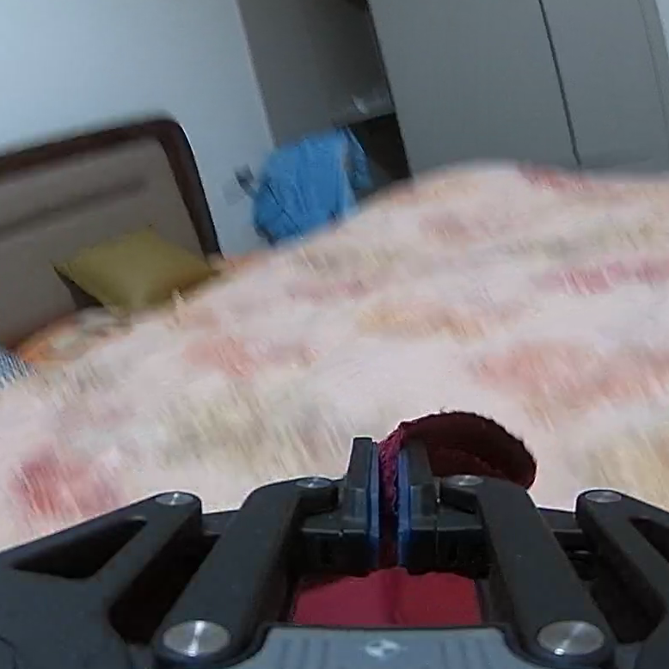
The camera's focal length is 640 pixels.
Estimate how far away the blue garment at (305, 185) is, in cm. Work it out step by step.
Physical size ~ 55.2 cm
Edge pixels: (253, 207), (366, 160)
Size in pixels = sqrt((366 - 253)**2 + (207 - 160)**2) = 122 px
Depth = focal length * physical size / size in pixels = 640 * 55.2 / 122 = 289.6 cm
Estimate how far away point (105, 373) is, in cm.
95.1
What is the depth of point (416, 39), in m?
2.825
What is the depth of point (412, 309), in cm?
94.4
